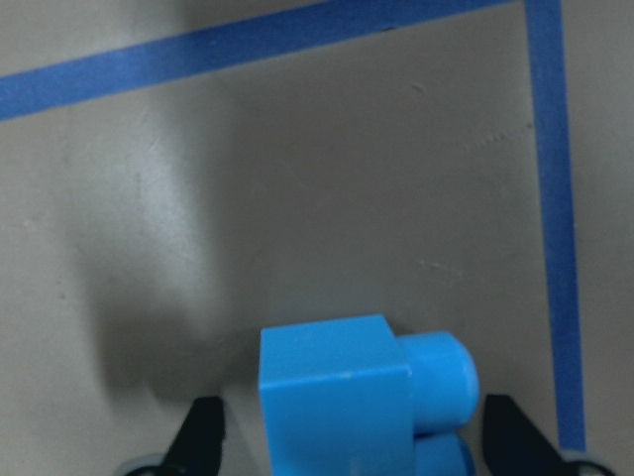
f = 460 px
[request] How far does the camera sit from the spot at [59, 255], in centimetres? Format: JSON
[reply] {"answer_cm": 12.7}
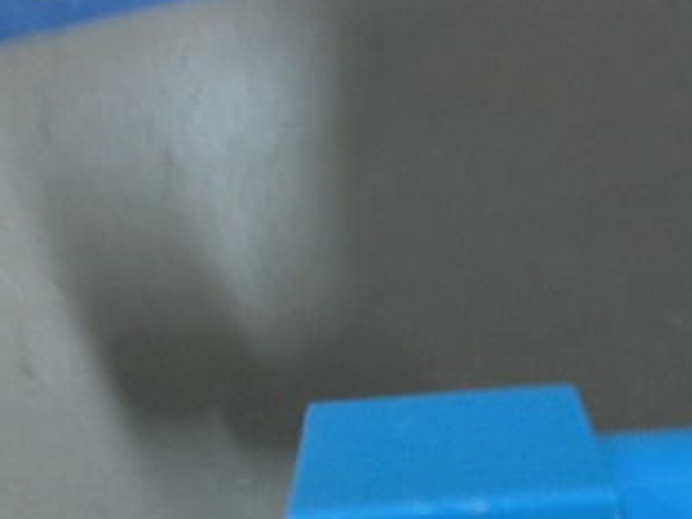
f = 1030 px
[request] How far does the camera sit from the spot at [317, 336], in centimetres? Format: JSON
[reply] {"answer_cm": 16.5}
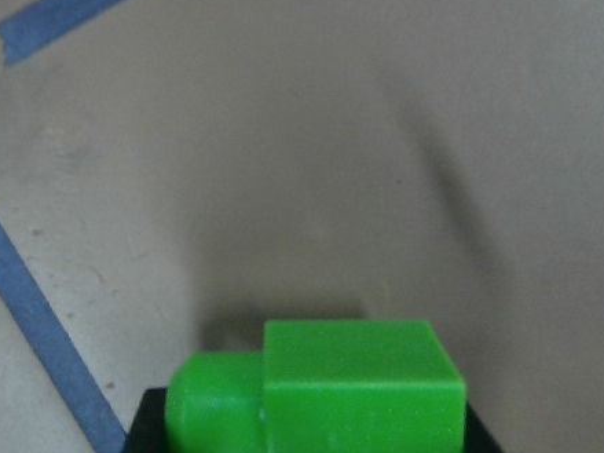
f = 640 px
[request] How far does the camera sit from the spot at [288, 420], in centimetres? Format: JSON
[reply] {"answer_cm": 12.2}
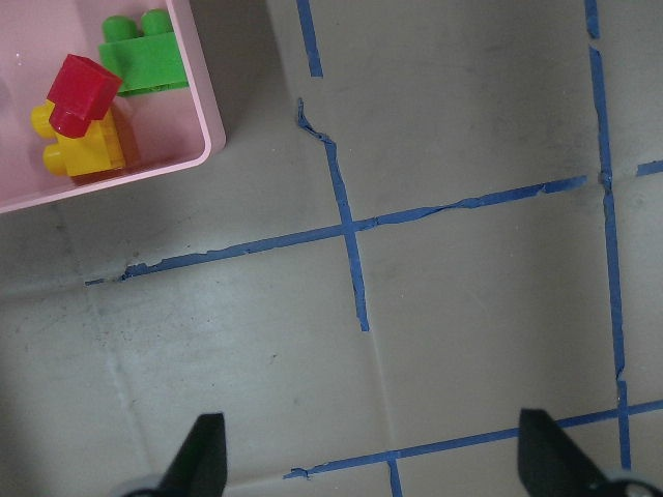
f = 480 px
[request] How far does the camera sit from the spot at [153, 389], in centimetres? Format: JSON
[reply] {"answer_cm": 47.3}
